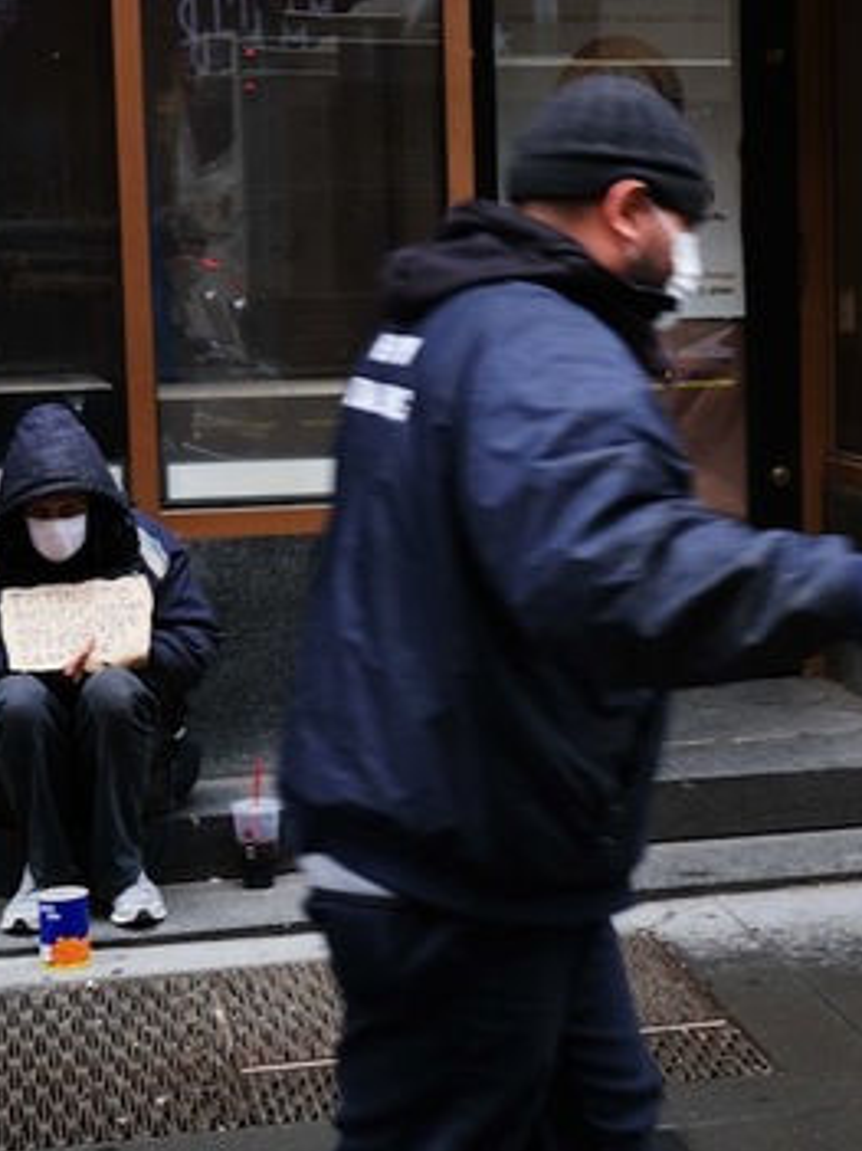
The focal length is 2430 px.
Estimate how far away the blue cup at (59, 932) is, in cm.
602.0
